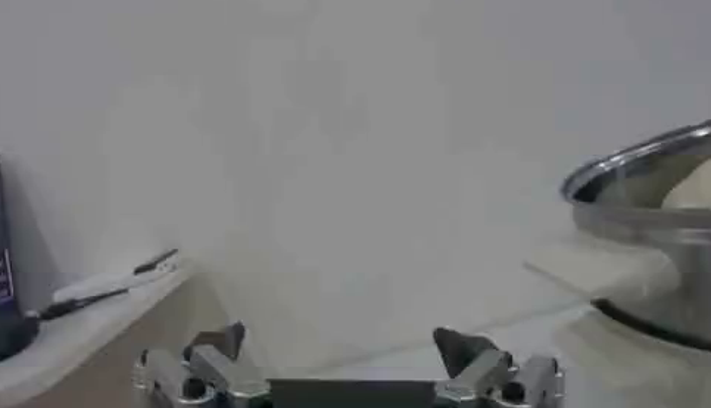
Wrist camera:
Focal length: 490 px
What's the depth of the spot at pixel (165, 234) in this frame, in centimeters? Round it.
71 cm
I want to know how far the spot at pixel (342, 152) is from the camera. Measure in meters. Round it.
0.67 m
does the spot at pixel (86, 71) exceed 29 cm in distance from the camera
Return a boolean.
true
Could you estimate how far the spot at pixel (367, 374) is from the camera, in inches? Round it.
26 in
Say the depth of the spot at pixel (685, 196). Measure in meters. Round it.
0.39 m
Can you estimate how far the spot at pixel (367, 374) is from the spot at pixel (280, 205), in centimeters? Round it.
26 cm
